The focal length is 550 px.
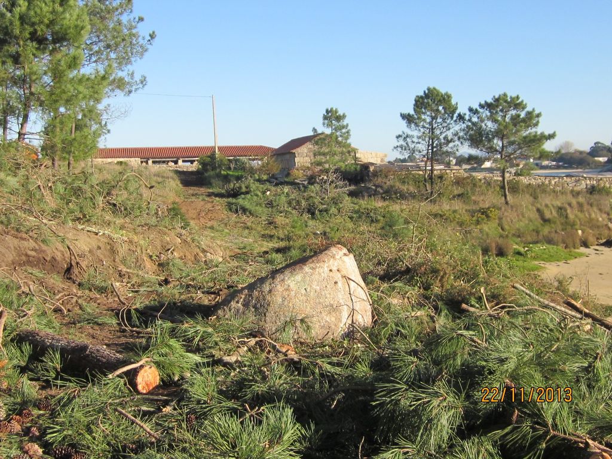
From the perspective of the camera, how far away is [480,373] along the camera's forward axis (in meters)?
3.33

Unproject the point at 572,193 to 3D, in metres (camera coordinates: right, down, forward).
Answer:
(13.34, -1.81, 27.56)

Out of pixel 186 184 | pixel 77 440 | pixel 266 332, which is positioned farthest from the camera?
pixel 186 184

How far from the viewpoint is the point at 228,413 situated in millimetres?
3557

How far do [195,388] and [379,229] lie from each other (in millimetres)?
13091

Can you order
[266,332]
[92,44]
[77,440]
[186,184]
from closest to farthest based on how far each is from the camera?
[77,440] → [266,332] → [92,44] → [186,184]

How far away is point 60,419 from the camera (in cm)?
361

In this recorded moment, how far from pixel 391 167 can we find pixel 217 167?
9.55 m

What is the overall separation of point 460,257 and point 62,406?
652 cm

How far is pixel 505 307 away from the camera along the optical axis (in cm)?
652

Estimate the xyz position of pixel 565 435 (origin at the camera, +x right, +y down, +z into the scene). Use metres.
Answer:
(1.34, 1.07, 2.85)

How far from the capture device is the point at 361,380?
3.88 metres

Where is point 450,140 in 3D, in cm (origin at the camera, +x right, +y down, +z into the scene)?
(687, -421, 2608)

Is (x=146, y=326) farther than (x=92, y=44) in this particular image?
No

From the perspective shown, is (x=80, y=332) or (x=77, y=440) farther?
(x=80, y=332)

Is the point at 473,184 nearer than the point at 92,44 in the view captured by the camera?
No

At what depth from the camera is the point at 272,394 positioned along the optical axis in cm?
385

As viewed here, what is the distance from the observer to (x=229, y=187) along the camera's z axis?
69.7 feet

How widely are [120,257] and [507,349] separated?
7.10 meters

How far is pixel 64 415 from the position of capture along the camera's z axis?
11.9 feet

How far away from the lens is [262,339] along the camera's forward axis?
16.2 feet

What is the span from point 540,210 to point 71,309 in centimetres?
2198

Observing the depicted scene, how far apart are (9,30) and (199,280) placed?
7135 mm
